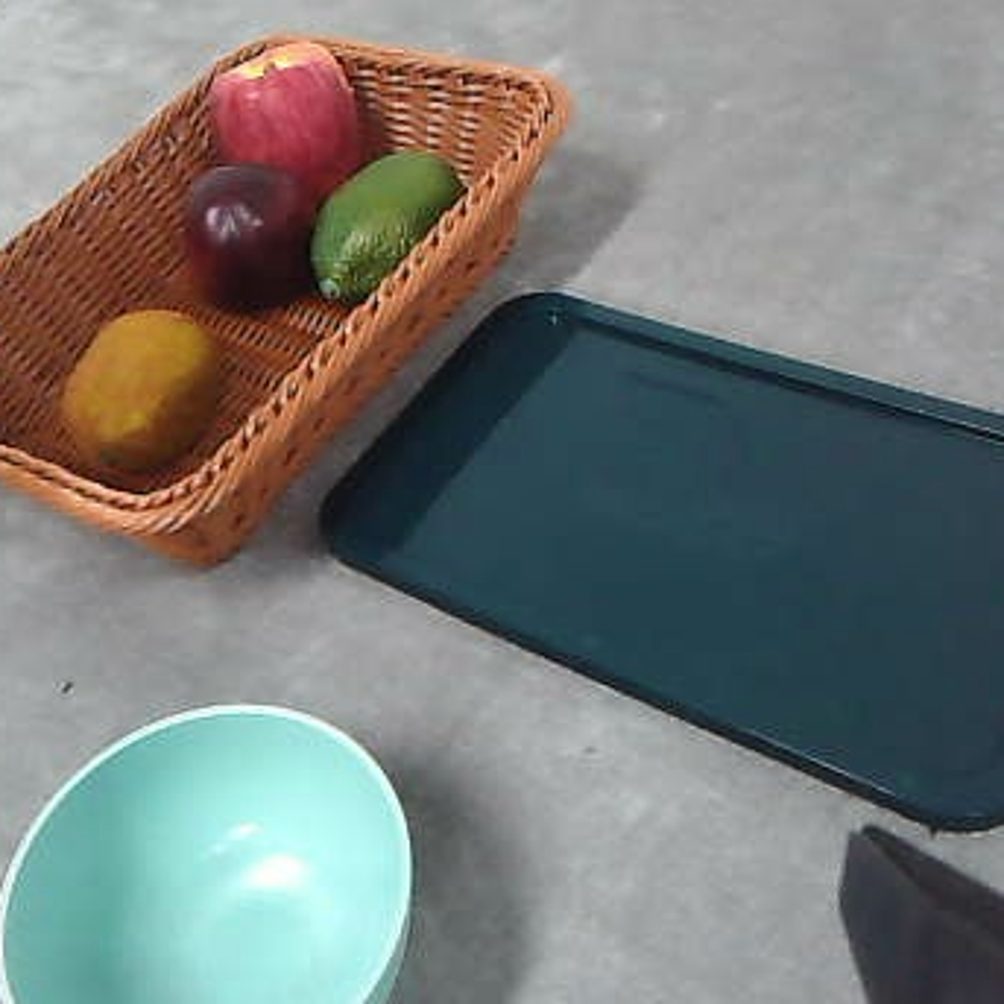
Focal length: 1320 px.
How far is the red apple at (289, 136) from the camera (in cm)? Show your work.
Actual size ≈ 6.8 cm
Edge pixels: (262, 52), (307, 189)
Size in pixels = √((307 - 262)² + (189 - 52)²) = 144 px
Distance = focal length · actual size / size in pixels = 1320 · 6.8 / 144 = 62.3 cm
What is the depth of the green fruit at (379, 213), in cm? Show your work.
Actual size ≈ 7.5 cm
Edge pixels: (317, 276), (437, 156)
Size in pixels = √((437 - 317)² + (276 - 156)²) = 170 px
Distance = focal length · actual size / size in pixels = 1320 · 7.5 / 170 = 58.2 cm
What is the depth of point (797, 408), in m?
0.503
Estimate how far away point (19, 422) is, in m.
0.586
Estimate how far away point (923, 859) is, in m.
0.114
